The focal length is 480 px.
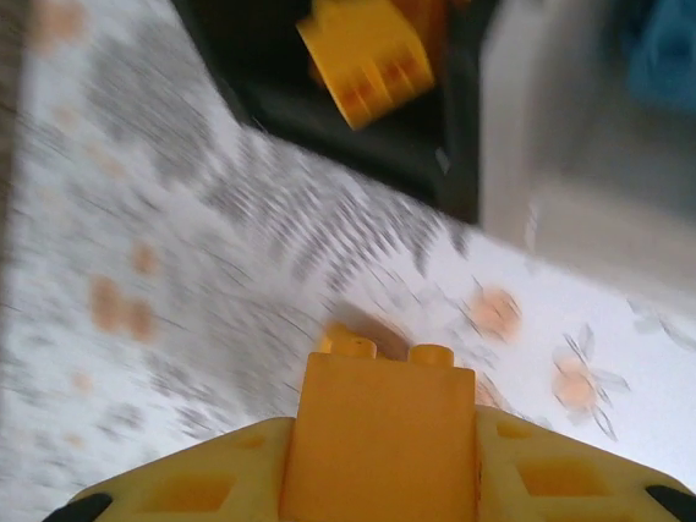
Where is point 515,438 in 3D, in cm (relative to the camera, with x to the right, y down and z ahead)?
(2.8, 2.9, 7.8)

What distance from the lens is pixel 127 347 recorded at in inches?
12.49

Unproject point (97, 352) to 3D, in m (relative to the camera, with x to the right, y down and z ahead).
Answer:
(-0.174, 0.064, 0.339)

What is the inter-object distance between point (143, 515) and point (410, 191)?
12.4 cm

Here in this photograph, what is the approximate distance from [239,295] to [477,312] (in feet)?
0.428

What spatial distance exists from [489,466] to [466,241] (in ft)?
0.406

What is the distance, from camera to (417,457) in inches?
3.13

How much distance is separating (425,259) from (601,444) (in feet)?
0.299

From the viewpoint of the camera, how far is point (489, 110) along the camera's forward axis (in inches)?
4.24

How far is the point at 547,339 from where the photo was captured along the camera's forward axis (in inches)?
6.62

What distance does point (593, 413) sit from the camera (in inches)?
6.32

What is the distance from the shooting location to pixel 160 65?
28.6 centimetres

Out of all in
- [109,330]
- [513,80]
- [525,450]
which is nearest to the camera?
[525,450]

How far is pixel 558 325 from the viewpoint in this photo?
0.545ft

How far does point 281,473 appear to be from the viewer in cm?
7.7

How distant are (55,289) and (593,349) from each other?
0.370m

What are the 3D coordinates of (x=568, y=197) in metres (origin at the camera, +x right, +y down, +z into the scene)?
(0.057, -0.016, 0.120)

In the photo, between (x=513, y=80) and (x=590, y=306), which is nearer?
(x=513, y=80)

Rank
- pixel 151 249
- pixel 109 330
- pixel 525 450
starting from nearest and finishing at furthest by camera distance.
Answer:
pixel 525 450 → pixel 151 249 → pixel 109 330

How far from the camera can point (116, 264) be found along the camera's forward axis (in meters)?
0.321

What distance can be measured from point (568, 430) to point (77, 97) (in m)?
0.365

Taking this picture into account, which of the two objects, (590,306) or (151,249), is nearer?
(590,306)

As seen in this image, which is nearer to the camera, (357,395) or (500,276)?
(357,395)
